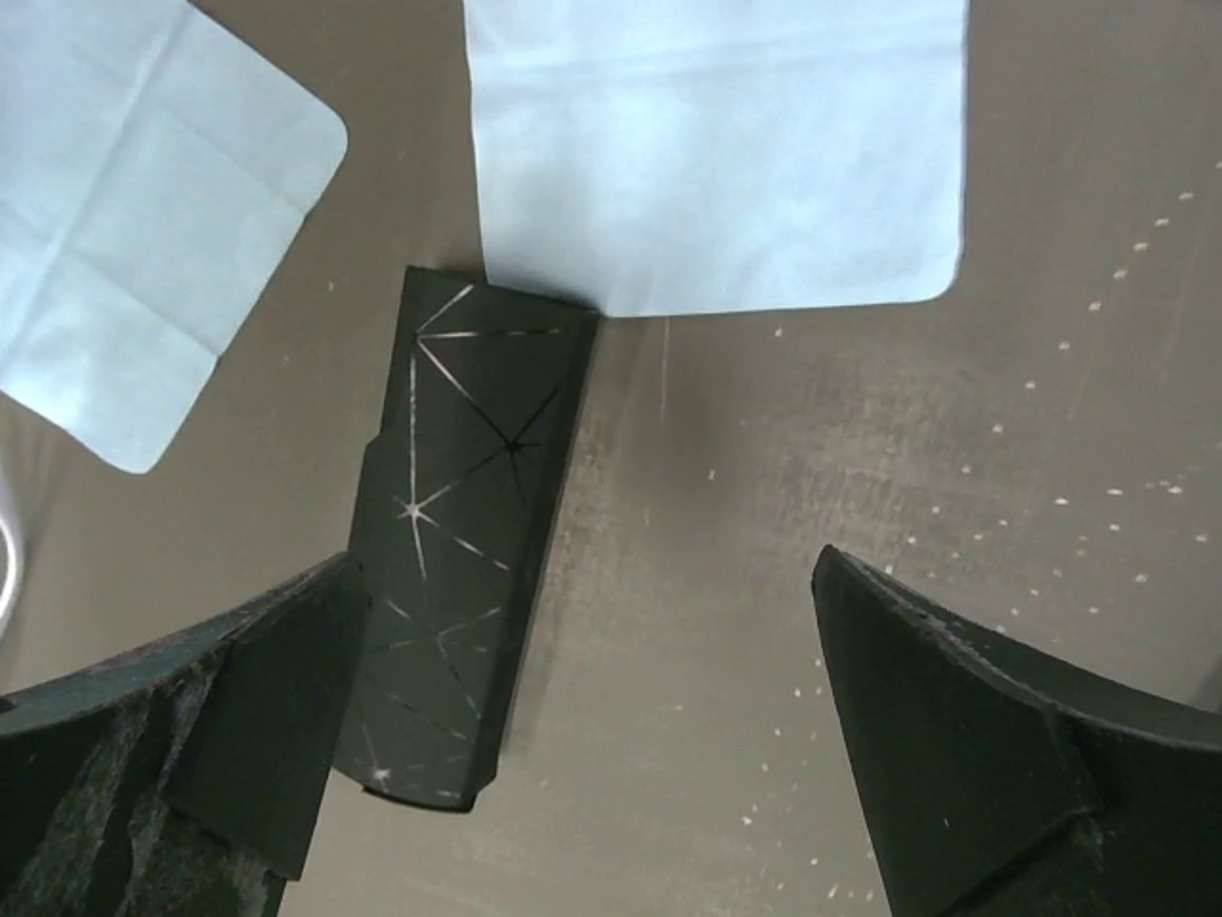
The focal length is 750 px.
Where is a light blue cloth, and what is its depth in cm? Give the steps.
Pixel: (684, 153)
Edge pixels: (476, 158), (963, 158)
Size in the image = 963 − 476 = 487 px
True size ≈ 14.1 cm
Depth = focal length × true size / size in the image = 750 × 14.1 / 487 = 21.7 cm
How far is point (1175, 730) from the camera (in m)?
0.070
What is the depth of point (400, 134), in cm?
22.2
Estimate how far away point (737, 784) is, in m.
0.259
